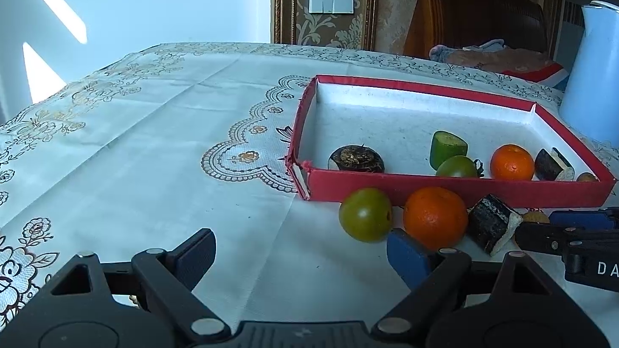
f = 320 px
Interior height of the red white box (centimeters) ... 3.1
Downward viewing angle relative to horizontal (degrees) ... 34
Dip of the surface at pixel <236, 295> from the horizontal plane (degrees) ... 0
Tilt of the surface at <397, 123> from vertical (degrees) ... 87
